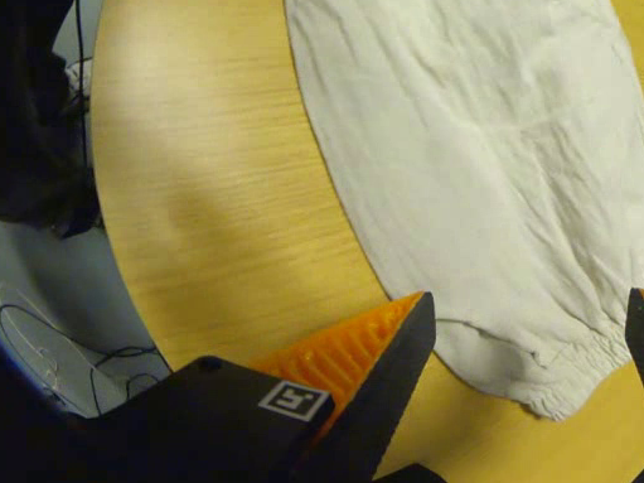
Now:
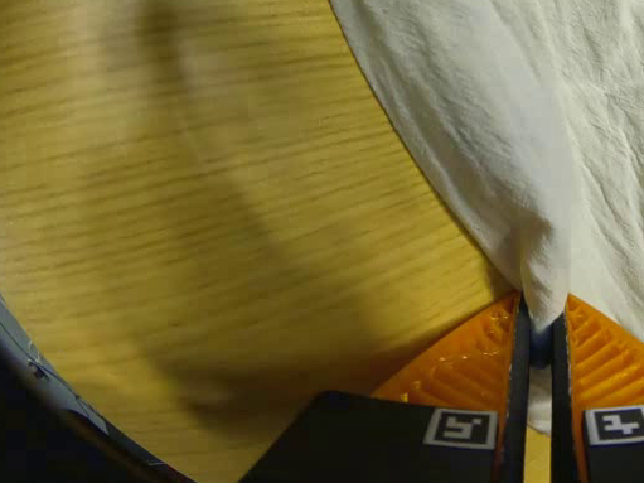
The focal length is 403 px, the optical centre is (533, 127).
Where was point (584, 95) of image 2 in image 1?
[503, 133]
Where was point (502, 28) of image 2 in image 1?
[435, 89]
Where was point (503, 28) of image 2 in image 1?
[436, 89]
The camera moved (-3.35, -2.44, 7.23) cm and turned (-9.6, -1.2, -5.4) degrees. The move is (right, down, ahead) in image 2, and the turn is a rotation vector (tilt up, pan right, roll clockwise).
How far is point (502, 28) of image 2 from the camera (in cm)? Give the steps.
In image 1: (435, 89)
Lens distortion: too large to triangulate
Depth by eye ~ 13.1 cm
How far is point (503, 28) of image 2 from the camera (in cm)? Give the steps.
In image 1: (436, 89)
Lens distortion: too large to triangulate
Depth by eye ~ 13.3 cm
